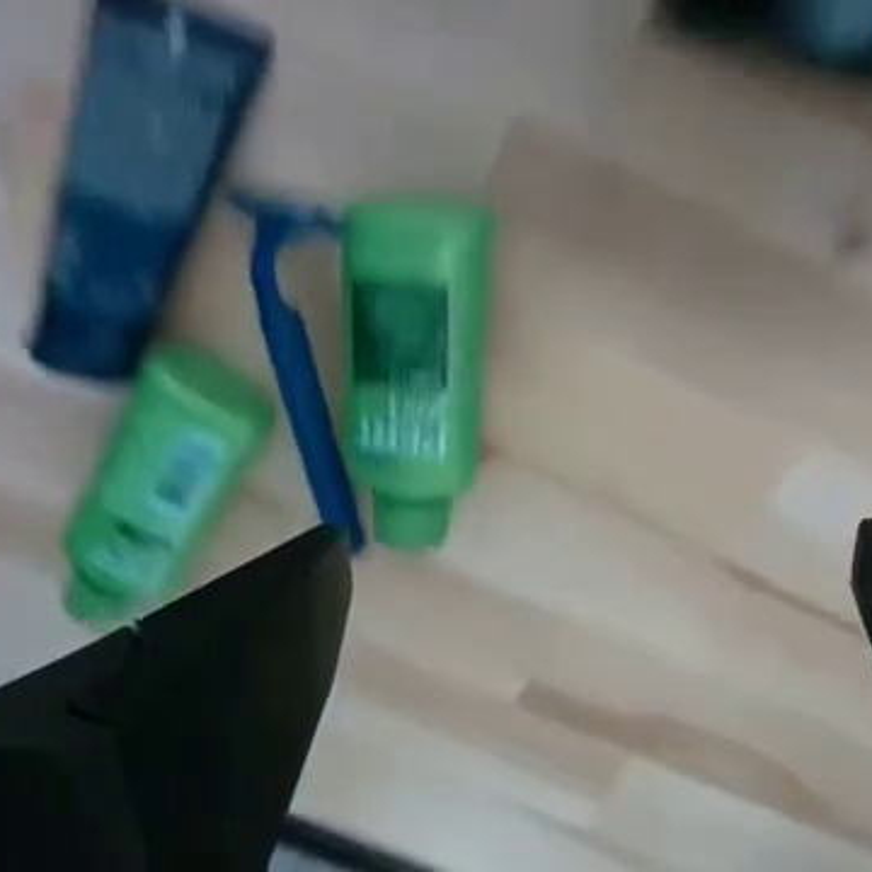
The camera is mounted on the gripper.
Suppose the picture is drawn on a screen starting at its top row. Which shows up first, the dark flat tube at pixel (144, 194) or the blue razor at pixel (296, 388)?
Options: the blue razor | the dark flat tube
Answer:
the dark flat tube
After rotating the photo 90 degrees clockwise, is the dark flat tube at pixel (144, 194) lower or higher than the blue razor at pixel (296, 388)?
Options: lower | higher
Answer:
higher
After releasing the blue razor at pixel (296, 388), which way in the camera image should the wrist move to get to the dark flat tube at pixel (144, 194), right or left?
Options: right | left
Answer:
left
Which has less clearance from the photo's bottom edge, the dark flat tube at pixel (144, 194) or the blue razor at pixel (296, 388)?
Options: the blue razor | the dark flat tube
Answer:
the blue razor
